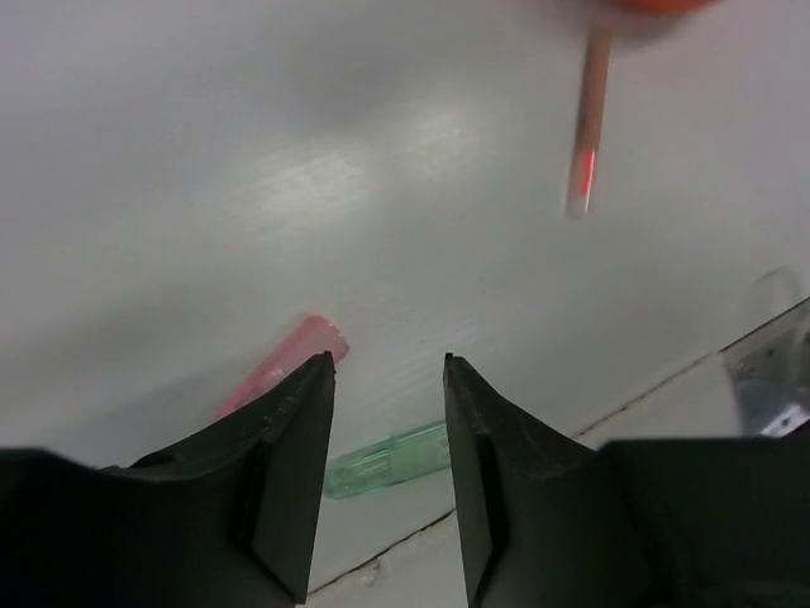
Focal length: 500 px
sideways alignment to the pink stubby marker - Left: 4cm
